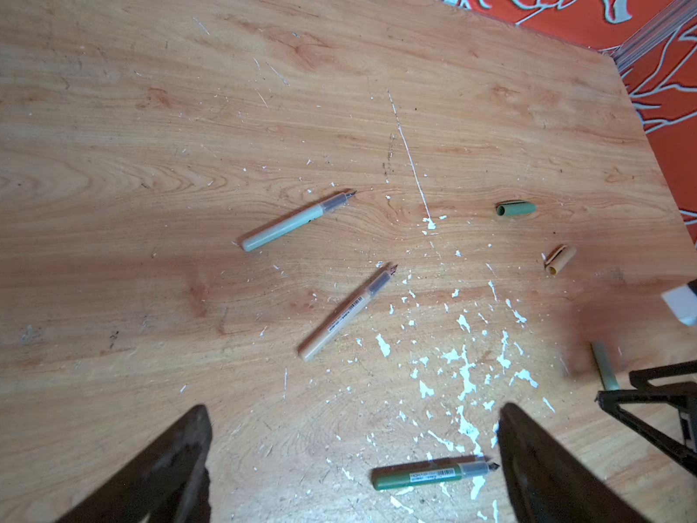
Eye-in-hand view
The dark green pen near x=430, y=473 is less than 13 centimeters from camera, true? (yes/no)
no

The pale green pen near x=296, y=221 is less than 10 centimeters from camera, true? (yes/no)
no

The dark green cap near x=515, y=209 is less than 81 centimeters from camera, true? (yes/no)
yes

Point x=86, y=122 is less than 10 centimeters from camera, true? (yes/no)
no

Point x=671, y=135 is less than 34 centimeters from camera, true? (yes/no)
no

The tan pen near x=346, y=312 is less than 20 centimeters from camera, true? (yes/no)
no

